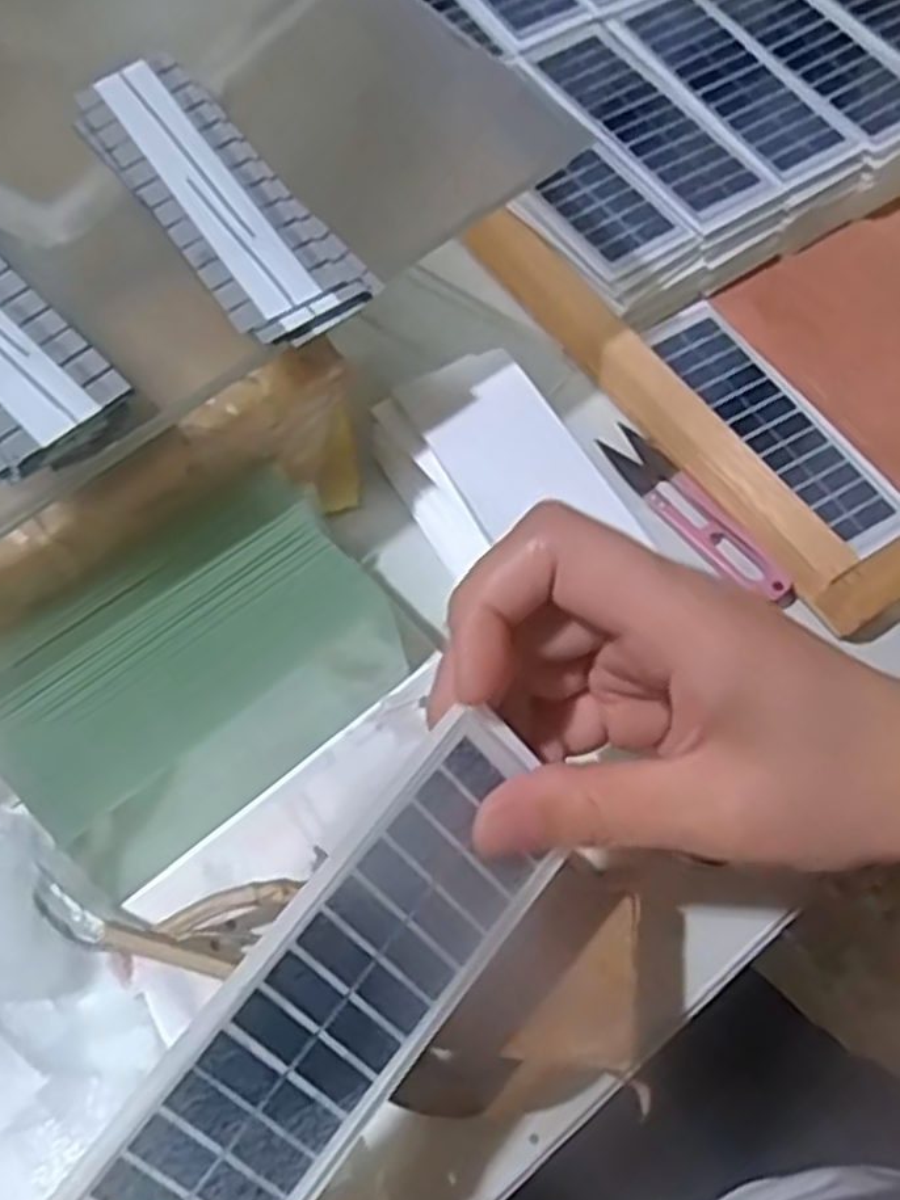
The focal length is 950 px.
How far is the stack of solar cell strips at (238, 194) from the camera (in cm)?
32.2
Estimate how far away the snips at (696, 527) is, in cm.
40.8
